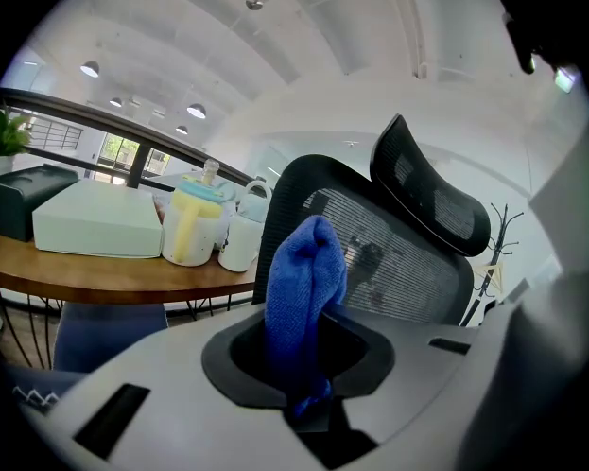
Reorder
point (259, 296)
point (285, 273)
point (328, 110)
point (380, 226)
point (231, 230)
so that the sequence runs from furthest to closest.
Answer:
point (328, 110) → point (231, 230) → point (380, 226) → point (259, 296) → point (285, 273)

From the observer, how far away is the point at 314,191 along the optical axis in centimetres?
16.3

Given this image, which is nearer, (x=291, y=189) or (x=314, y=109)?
(x=291, y=189)

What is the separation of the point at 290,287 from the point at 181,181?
0.917 ft

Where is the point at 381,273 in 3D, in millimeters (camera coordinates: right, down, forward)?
(129, 57, 189)

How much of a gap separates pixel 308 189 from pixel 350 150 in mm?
3810

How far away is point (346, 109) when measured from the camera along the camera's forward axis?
1519 millimetres

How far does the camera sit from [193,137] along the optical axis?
12.922 ft

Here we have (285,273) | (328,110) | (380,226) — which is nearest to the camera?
(285,273)

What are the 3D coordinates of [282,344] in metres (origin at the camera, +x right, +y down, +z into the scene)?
(-0.007, 0.064, 0.072)

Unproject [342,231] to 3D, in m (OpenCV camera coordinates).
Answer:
(0.061, -0.005, 0.175)

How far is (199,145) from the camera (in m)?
4.236

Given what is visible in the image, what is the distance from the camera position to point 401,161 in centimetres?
16.2

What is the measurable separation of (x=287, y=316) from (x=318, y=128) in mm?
2330

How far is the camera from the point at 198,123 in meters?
3.609

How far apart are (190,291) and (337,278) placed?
0.787 ft

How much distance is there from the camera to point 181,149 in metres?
0.511

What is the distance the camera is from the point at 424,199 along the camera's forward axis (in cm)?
19.1

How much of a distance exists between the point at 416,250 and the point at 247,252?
339 mm

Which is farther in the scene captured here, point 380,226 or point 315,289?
point 380,226

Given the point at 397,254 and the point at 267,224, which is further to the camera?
the point at 397,254

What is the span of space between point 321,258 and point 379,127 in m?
1.973

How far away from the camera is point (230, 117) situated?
387.5 cm
